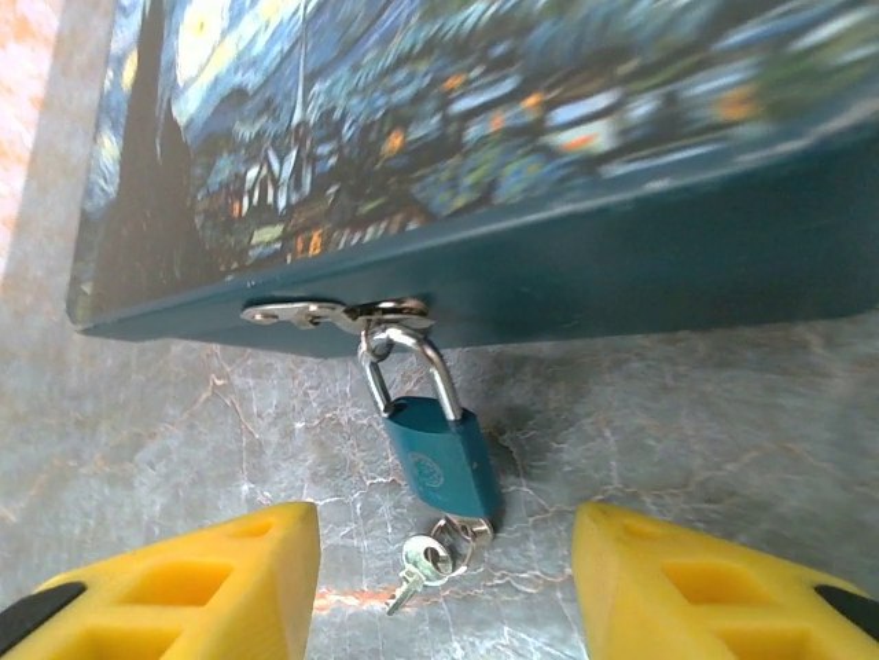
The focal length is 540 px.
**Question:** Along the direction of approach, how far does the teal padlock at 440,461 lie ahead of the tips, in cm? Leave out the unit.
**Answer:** 2.4

